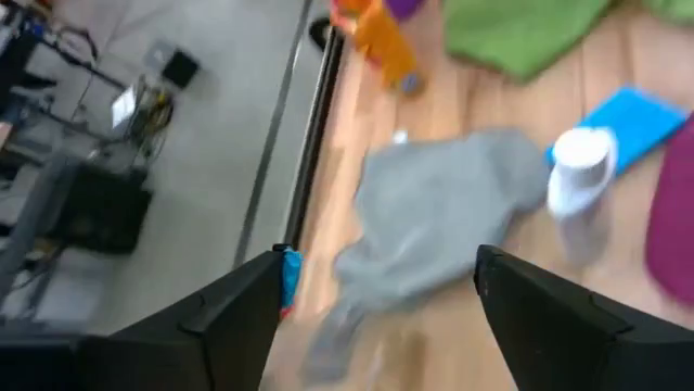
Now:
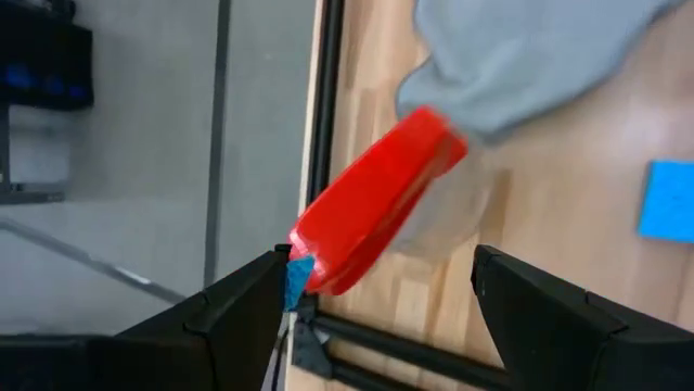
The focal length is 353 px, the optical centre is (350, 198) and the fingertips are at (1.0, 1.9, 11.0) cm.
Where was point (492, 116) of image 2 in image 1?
[402, 285]
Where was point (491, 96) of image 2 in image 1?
[403, 268]
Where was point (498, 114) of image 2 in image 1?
[406, 283]
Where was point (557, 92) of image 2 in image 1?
[452, 266]
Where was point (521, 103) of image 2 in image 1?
[424, 275]
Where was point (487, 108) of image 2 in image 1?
[398, 278]
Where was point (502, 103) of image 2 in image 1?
[410, 275]
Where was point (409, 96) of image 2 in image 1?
[344, 265]
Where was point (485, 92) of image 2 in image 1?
[398, 265]
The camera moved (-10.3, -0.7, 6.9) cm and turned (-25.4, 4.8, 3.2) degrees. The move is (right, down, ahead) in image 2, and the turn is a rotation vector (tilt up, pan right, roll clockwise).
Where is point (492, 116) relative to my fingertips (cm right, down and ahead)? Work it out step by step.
In image 1: (402, 285)
Lens distortion: small
With the camera's turn undone = (402, 285) rotated by (25.4, -4.8, -3.2) degrees = (372, 124)
Parallax in x = 372 - 492 = -120 px
Pixels from centre = 372 - 350 = 22 px
Depth = (focal length * move right - pixels from centre * move ahead) / parallax = (353 * (-10.3) - 22 * 6.9) / (-120) = (-3635.9 - 151.8) / (-120) = -3787.7 / (-120) = 31.6 cm
Right of the camera ~ 12.9 cm
Down from the camera ~ -7.4 cm
Offset = (right, down, depth) - fingertips = (12.9, -7.4, 31.6) - (1.0, 1.9, 11.0) = (11.9, -9.3, 20.6) cm
Is that point where the fingertips would close? no
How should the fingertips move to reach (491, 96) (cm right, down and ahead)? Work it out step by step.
In image 1: (403, 268)
Lens distortion: small
With the camera's turn undone = (403, 268) rotated by (25.4, -4.8, -3.2) degrees = (372, 107)
Parallax in x = 372 - 491 = -119 px
Pixels from centre = 372 - 350 = 22 px
Depth = (focal length * move right - pixels from centre * move ahead) / parallax = (353 * (-10.3) - 22 * 6.9) / (-119) = (-3635.9 - 151.8) / (-119) = -3787.7 / (-119) = 31.8 cm
Right of the camera ~ 12.9 cm
Down from the camera ~ -9.3 cm
Offset = (right, down, depth) - fingertips = (12.9, -9.3, 31.8) - (1.0, 1.9, 11.0) = (11.9, -11.2, 20.8) cm
Is that point where the fingertips would close? no
